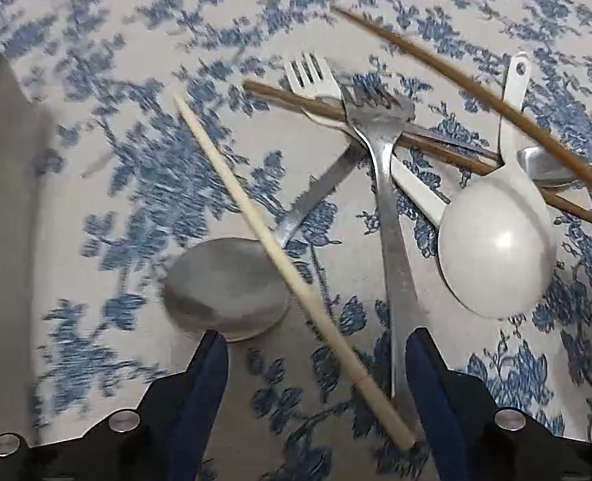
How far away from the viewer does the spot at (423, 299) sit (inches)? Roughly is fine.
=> 6
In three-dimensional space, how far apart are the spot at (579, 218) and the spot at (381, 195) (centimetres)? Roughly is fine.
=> 11
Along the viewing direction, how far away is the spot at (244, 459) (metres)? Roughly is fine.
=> 0.13
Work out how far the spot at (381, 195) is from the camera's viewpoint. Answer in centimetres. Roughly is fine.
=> 18
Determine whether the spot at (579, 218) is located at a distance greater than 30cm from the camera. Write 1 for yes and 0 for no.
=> 0
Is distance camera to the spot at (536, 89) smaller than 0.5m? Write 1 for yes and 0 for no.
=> 1
